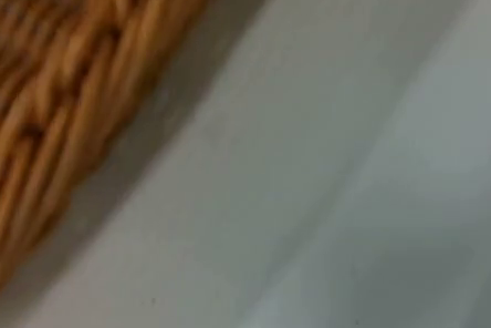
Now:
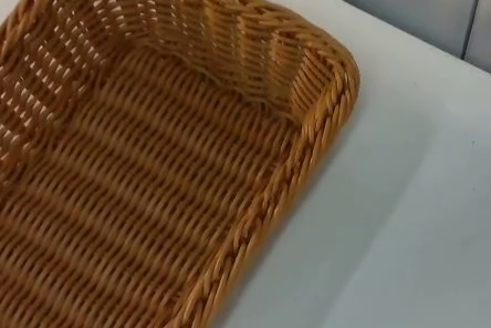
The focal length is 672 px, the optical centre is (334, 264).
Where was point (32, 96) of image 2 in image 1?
out of view
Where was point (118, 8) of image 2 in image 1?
out of view
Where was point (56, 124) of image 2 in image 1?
out of view
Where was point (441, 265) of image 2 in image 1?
out of view
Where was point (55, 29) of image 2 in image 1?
out of view
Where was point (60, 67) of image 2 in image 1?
out of view
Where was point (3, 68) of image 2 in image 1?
out of view
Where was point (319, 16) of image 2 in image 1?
out of view
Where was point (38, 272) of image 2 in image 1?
out of view
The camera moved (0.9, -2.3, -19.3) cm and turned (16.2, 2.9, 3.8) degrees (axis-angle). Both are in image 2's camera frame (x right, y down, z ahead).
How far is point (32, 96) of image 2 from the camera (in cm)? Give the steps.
Same point in image 1: out of view, so can't triangulate
Depth ≈ 40.0 cm
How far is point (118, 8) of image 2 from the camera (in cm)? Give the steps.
Same point in image 1: out of view, so can't triangulate
Depth ≈ 41.9 cm
